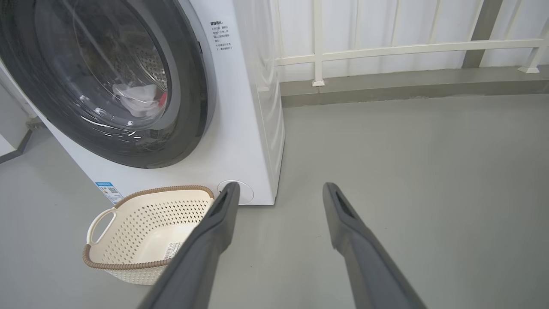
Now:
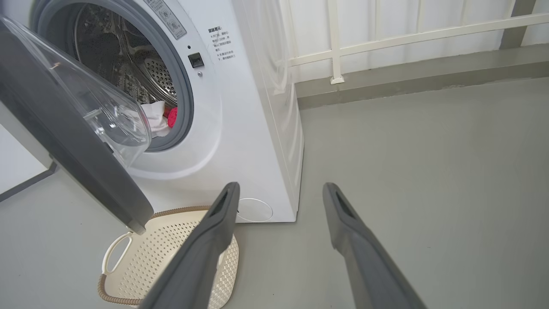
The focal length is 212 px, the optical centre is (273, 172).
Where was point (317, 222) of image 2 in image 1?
[293, 207]
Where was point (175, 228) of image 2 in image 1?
[159, 207]
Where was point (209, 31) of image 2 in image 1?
[211, 23]
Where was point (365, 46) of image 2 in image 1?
[345, 54]
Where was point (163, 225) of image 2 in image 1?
[147, 204]
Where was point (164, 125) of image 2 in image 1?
[154, 106]
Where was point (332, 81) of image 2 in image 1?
[313, 84]
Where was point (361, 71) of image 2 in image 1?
[340, 77]
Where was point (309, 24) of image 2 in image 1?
[296, 28]
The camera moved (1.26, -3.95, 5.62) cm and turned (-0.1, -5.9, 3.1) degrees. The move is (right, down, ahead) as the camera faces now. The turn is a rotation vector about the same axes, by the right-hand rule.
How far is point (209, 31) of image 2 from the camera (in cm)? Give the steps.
Match in image 1: (211, 23)
Lens distortion: small
Without the rotation = (211, 23) rotated by (0.1, 5.9, -3.1) degrees = (226, 29)
Parallax in x = 226 - 209 = 17 px
Pixels from centre = 226 - 273 = -47 px
Depth = (focal length * move right - pixels from centre * move ahead) / parallax = (212 * 1.26 - (-47) * 5.62) / 17 = (267.12 - (-264.14)) / 17 = 531.26 / 17 = 31.3 cm
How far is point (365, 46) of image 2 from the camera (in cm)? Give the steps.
Match in image 1: (345, 54)
Lens distortion: small
Without the rotation = (345, 54) rotated by (0.1, 5.9, -3.1) degrees = (363, 44)
Parallax in x = 363 - 365 = -2 px, too small to triangulate
Estimated depth ~ 110.1 cm
